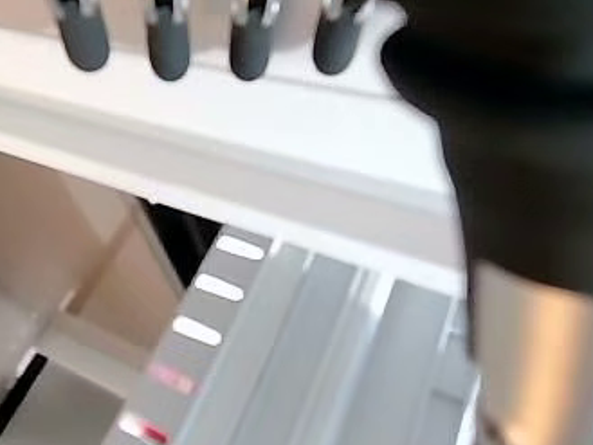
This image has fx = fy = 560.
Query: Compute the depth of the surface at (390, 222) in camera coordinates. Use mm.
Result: 201 millimeters.
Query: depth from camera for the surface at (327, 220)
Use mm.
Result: 205 millimeters.
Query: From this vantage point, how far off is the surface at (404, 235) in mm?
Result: 197 millimeters.
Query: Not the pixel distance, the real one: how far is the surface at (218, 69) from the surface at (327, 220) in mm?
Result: 66 millimeters.
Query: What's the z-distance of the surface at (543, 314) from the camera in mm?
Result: 71 millimeters.
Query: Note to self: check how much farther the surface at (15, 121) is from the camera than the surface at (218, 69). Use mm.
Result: 68 millimeters.
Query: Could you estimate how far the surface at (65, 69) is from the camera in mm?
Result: 237 millimeters.
